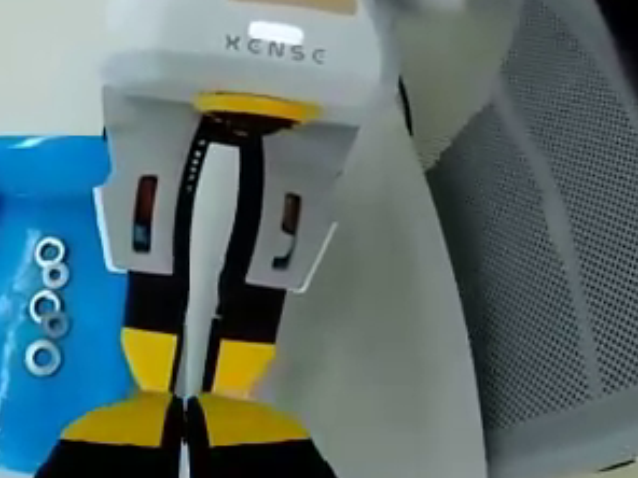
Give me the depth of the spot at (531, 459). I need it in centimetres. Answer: 22.8 cm.
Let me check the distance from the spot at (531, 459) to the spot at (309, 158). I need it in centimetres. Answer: 22.2 cm.
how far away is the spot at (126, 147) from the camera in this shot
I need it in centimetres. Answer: 13.6 cm.
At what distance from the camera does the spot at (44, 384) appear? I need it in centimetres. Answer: 19.3 cm.
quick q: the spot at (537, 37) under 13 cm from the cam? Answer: No.
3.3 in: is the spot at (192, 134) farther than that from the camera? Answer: Yes.
